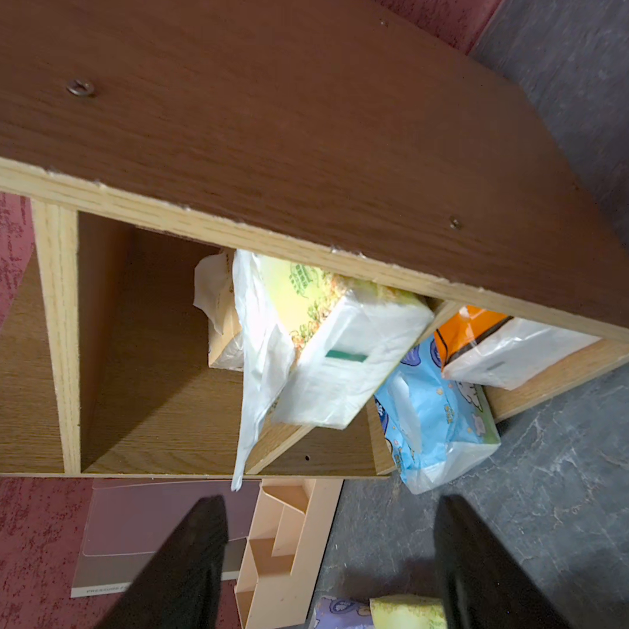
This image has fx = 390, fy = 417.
What left-right shift would put the TCP in line with the blue pack at column 432, row 426 (inches)? Answer in JSON. Positive means right.
Answer: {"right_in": 3.4}
What is the depth gap between the gripper fingertips and the blue pack at column 432, row 426, along the approach direction only (inches)? Answer in JSON.
Answer: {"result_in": 7.2}
